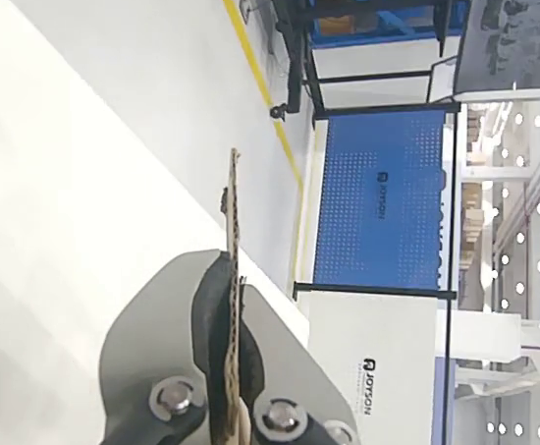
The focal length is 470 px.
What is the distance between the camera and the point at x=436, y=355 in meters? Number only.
3.40

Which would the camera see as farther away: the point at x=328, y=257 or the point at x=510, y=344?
point at x=510, y=344

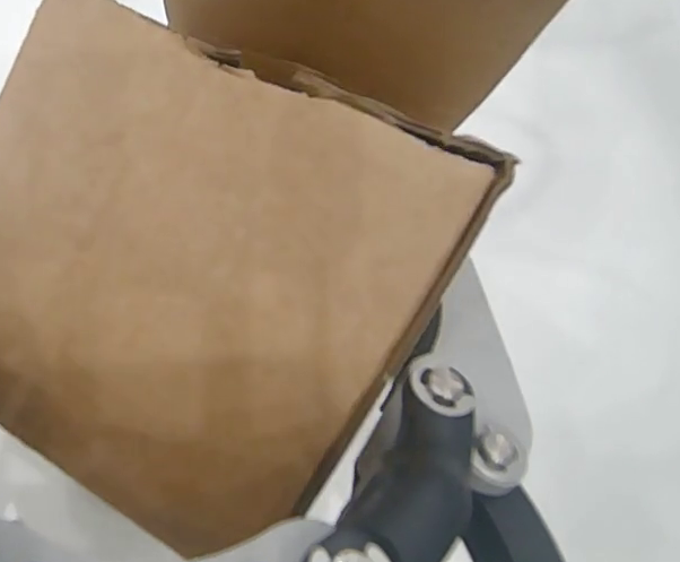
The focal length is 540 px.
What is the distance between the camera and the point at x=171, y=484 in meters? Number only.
0.09

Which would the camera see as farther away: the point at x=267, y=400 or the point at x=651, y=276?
point at x=651, y=276

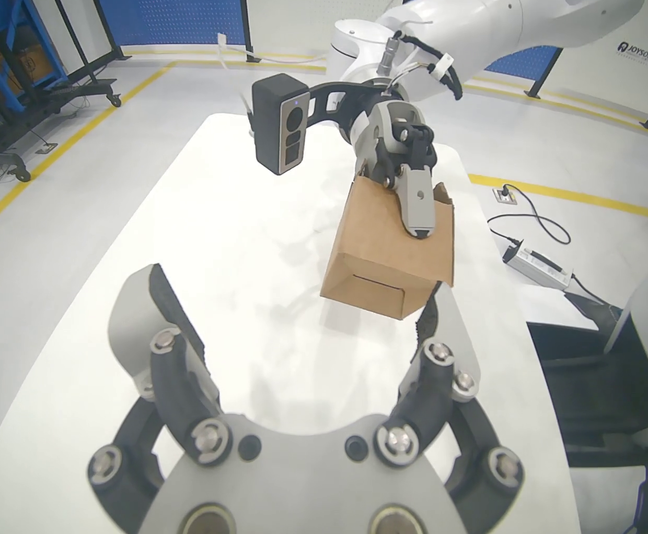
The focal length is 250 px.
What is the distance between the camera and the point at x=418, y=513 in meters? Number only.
0.05

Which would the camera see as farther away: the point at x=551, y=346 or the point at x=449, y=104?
point at x=449, y=104

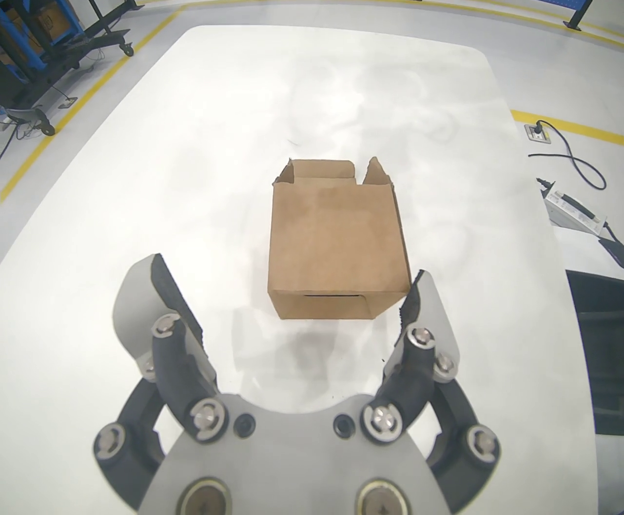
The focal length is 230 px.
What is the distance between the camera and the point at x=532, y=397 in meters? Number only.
0.17

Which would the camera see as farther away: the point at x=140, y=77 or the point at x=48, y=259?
point at x=140, y=77

